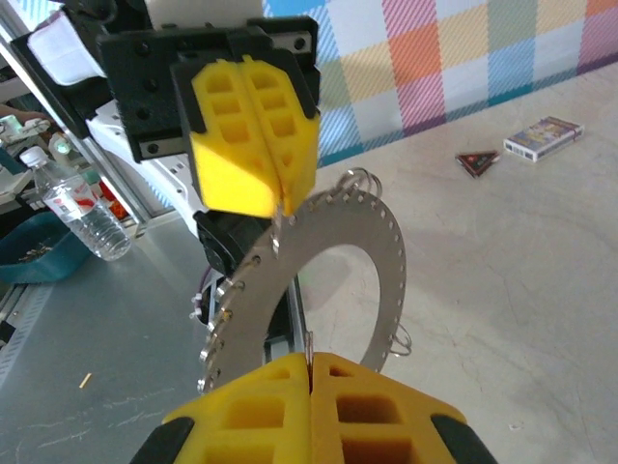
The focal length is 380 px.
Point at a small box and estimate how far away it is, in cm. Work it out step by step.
Pixel: (550, 134)
Endpoints: (515, 153), (571, 123)
Size in the image = sqrt((571 - 515)^2 + (153 - 123)^2) = 64 px
True size: about 9.1 cm
Distance = focal length * true size / size in the image = 380 * 9.1 / 64 = 54.0 cm
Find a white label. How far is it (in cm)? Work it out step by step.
Pixel: (75, 202)
Endpoints: (64, 191), (82, 215)
Size in the image = sqrt((82 - 64)^2 + (215 - 191)^2) = 30 px
True size: about 4.7 cm
Distance = focal length * true size / size in the image = 380 * 4.7 / 30 = 59.5 cm
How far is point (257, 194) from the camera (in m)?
0.135
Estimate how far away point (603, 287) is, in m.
0.382
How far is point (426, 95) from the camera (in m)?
0.724
